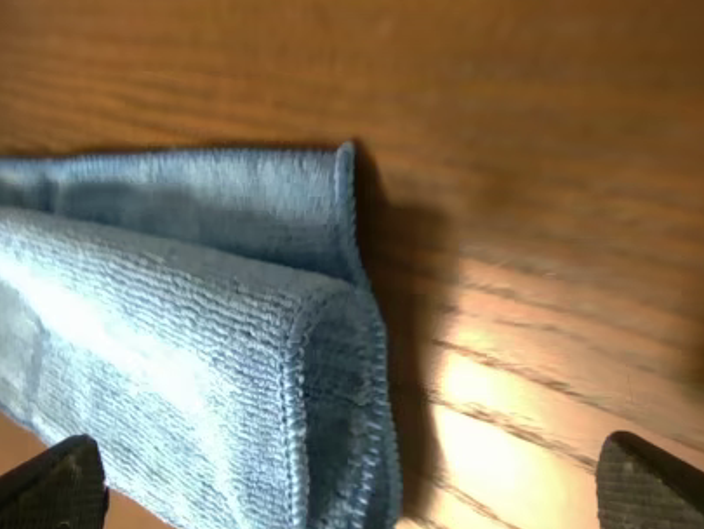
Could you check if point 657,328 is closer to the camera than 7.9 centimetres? No.
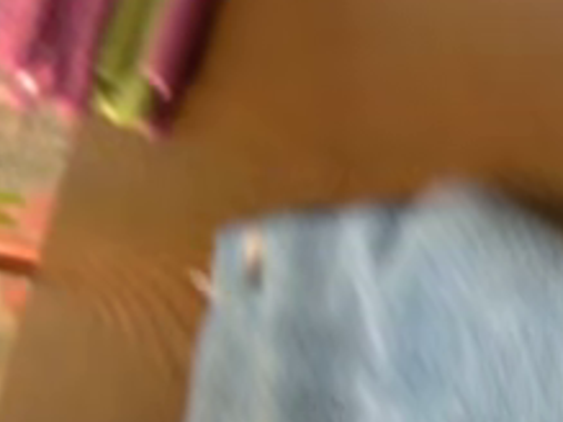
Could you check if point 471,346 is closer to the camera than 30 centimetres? Yes.
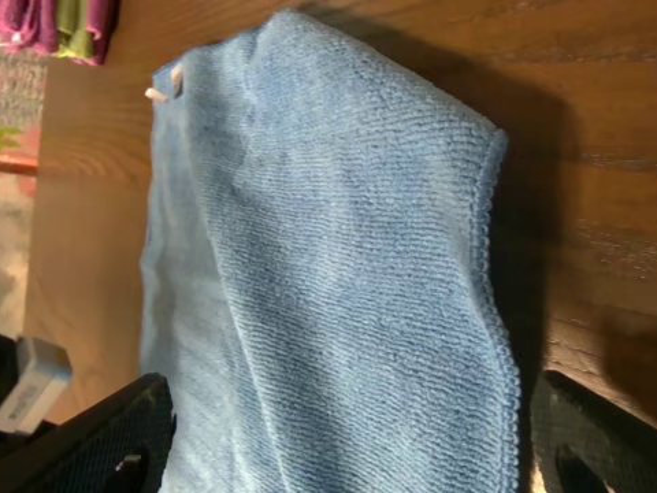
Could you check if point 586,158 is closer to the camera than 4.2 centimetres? No.
